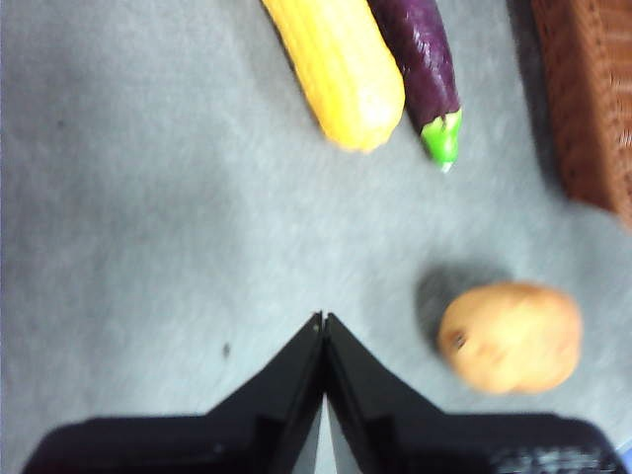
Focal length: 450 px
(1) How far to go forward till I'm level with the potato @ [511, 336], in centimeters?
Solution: 7.3 cm more.
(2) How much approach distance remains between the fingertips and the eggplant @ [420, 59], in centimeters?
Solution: That'd be 14.6 cm.
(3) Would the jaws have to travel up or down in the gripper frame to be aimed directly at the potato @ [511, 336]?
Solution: The gripper should go down.
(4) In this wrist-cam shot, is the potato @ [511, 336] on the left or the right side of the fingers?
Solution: Pretty sure it's right.
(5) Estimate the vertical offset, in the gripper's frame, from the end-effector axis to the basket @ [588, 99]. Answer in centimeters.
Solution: Move 5.3 cm up.
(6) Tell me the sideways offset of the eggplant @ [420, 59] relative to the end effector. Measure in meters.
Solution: Around 0.052 m right.
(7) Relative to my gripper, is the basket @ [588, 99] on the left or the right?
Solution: I'm going with right.
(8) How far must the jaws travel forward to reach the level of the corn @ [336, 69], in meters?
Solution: Roughly 0.107 m.
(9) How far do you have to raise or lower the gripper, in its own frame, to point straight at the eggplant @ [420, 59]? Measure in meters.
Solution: Move 0.077 m up.
